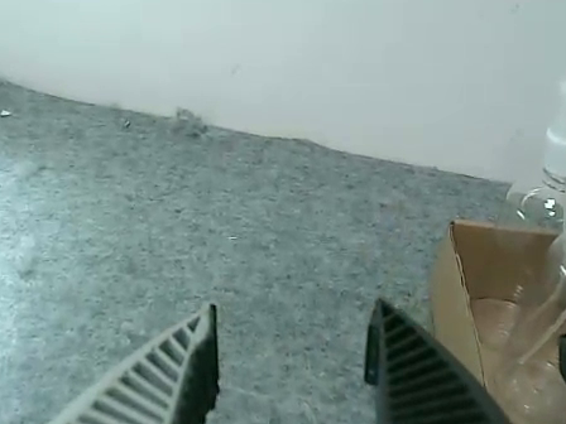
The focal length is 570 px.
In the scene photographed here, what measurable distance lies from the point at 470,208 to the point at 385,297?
133mm

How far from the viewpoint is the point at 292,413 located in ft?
0.875

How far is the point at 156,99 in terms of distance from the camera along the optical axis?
0.510m

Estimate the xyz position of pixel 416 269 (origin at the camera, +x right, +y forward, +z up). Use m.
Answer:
(0.086, 0.365, -0.037)

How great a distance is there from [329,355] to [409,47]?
252 mm

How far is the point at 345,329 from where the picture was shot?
315mm

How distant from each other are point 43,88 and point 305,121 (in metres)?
0.249

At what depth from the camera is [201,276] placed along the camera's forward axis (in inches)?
13.43

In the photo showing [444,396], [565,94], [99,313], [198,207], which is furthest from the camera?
[198,207]

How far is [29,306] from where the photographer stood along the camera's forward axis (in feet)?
1.018

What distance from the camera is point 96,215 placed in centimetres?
38.4

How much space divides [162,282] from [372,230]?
150mm

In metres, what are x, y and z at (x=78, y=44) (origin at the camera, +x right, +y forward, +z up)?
(-0.178, 0.501, 0.146)

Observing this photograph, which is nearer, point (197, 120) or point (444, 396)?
point (444, 396)

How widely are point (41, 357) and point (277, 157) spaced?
250mm

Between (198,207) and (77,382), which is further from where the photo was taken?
(198,207)

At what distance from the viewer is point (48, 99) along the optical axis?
522mm

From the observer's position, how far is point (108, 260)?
34.6cm

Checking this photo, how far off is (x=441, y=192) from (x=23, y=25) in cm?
38.6

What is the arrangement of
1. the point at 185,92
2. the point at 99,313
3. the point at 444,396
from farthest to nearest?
the point at 185,92 → the point at 99,313 → the point at 444,396

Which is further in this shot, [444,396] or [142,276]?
[142,276]

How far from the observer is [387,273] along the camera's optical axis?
1.177ft

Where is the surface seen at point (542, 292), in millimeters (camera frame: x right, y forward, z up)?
(115, 254, -36)
